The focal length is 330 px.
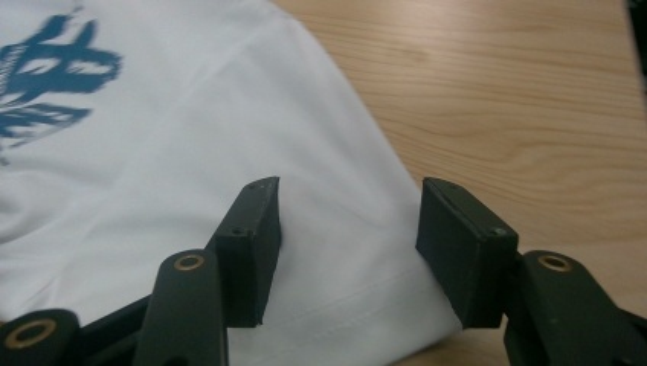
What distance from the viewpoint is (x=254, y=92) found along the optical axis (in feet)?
0.416

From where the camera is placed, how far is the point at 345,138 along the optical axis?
0.369 ft

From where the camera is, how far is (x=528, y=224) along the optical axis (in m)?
0.113

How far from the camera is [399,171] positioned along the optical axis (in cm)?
10.7

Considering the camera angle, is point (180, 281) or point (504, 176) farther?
point (504, 176)

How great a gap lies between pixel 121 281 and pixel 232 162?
0.154 ft

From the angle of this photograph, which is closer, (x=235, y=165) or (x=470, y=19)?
(x=235, y=165)

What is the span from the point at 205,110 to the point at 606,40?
18.0 centimetres

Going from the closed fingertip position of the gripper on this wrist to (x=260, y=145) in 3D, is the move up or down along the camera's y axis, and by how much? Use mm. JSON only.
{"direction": "up", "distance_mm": 19}

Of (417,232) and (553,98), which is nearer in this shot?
(417,232)

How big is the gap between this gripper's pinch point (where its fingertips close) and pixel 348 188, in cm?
1.0

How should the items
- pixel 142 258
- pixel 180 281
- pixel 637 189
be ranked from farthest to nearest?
pixel 637 189 > pixel 142 258 > pixel 180 281

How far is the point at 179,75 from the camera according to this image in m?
0.135

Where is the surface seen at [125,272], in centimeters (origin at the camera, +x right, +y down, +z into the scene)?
(-5.6, 2.5, 9.3)

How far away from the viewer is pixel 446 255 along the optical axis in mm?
79

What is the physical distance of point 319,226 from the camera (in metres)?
0.098

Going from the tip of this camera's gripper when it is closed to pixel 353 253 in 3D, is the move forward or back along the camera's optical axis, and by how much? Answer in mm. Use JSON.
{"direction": "back", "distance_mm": 19}

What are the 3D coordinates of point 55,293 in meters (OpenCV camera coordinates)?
(-0.073, 0.030, 0.090)

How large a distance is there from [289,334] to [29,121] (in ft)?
0.405

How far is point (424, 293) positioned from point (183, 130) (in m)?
0.095

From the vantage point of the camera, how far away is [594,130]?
5.12 inches

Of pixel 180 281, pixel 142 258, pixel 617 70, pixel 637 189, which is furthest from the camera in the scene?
pixel 617 70

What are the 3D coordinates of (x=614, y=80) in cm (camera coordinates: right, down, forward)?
(12.5, -4.4, 14.1)

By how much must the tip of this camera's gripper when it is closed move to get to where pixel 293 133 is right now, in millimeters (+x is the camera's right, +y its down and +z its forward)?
(-19, -24, 4)

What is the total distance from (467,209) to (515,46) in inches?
4.48

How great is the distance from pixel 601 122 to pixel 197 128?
15.7 centimetres

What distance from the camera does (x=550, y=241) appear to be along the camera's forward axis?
0.364ft
